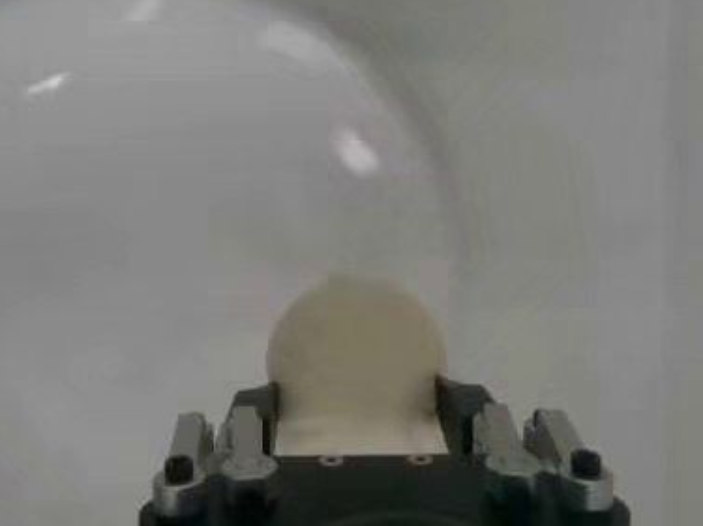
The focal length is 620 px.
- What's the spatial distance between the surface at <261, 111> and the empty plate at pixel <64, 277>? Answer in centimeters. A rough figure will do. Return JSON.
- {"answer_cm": 14}
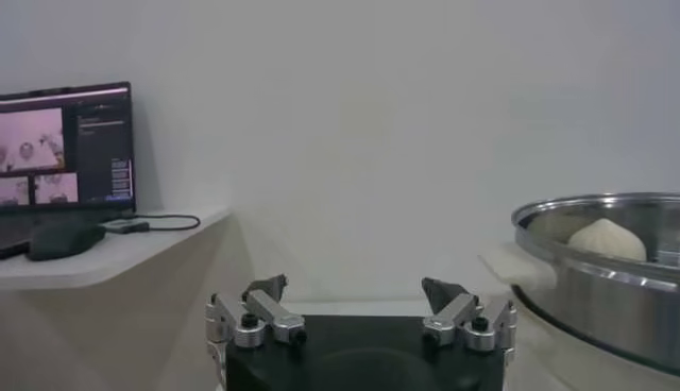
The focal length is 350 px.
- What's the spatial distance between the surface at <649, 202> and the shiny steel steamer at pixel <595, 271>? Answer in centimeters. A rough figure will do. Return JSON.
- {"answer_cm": 25}
